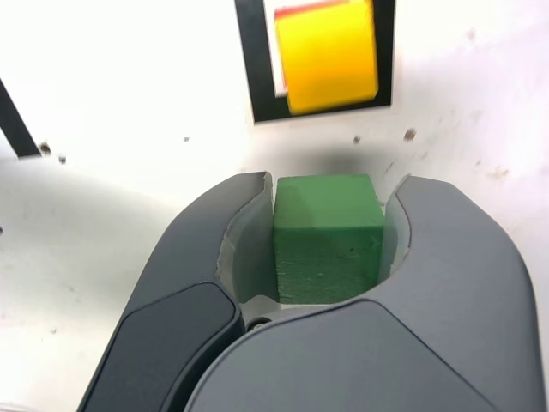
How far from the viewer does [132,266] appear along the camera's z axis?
315 millimetres

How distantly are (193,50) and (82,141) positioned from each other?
112 mm

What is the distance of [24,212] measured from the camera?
287 millimetres

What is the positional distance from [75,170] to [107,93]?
0.073 meters

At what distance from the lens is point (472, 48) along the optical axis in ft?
0.702

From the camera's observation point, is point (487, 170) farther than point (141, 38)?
Yes

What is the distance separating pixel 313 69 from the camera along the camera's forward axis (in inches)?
5.84

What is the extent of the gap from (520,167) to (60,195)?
0.368 metres

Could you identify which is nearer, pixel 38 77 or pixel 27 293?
pixel 38 77

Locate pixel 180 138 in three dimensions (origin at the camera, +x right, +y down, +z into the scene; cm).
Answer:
(-6.8, -5.1, 25.0)

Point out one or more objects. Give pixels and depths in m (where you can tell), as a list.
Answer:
- yellow cube [327,55]: 0.145 m
- green cube [328,236]

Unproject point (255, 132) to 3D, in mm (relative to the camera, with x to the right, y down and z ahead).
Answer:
(-12, -54, 246)

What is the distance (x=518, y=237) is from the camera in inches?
11.24

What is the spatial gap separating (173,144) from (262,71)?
0.086 meters

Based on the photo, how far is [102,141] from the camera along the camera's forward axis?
0.252m

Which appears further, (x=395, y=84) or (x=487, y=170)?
(x=487, y=170)

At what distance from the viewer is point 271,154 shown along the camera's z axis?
0.835ft

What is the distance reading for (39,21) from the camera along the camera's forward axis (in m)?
0.212
